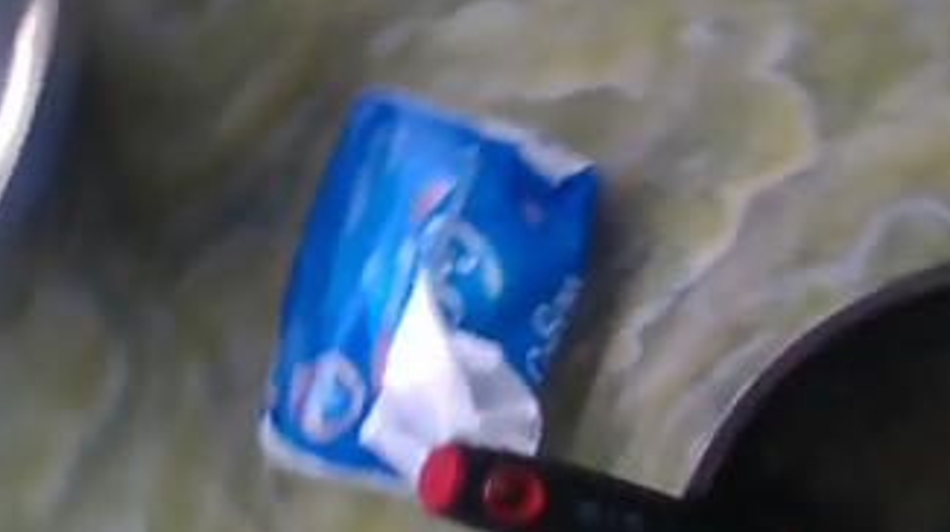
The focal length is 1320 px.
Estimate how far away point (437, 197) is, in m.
0.499
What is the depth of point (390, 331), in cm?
49.8
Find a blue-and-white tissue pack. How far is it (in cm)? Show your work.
Pixel: (439, 264)
Edge pixels: (378, 486), (480, 120)
Size in pixels = sqrt((480 - 378)**2 + (486 - 120)**2) = 380 px
Actual size ~ 14.4 cm
Distance = focal length * actual size / size in pixels = 1320 * 14.4 / 380 = 50.0 cm
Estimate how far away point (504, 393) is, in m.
0.497
